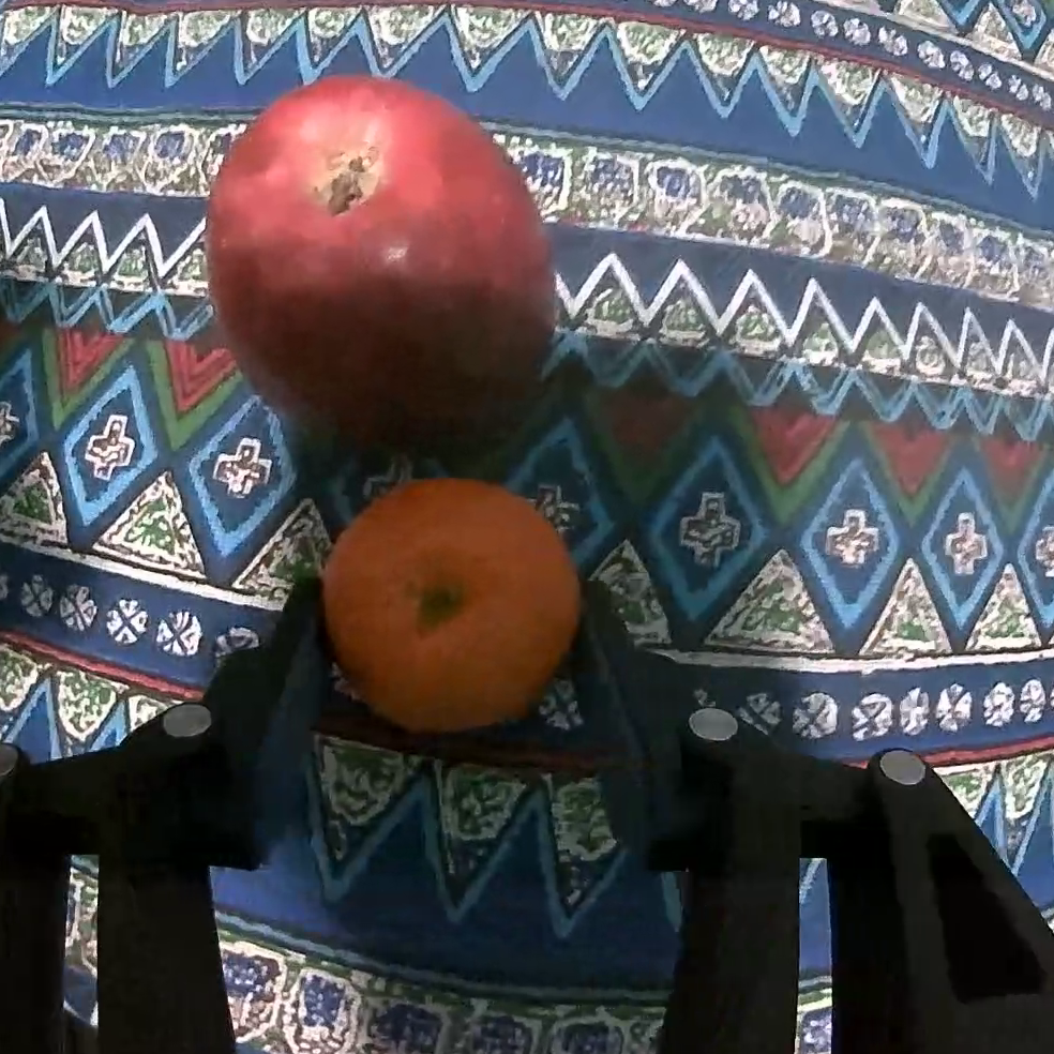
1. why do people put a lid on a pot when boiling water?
a lid traps the heat so the water boils faster.
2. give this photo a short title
two fruits on patterned cloth
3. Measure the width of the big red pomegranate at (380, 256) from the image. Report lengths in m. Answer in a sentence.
The real width of the big red pomegranate at (380, 256) is roughly 0.061 m.
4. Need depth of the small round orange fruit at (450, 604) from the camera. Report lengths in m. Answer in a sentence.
Relative to the camera, the small round orange fruit at (450, 604) sits at a depth of 0.094 m.
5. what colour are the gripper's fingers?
the gripper's fingers are black.
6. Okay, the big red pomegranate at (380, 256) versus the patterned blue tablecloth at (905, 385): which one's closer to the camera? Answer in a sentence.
Measured from the camera, the closer of the big red pomegranate at (380, 256) and the patterned blue tablecloth at (905, 385) is the big red pomegranate.
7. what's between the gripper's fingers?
a small round citrus fruit
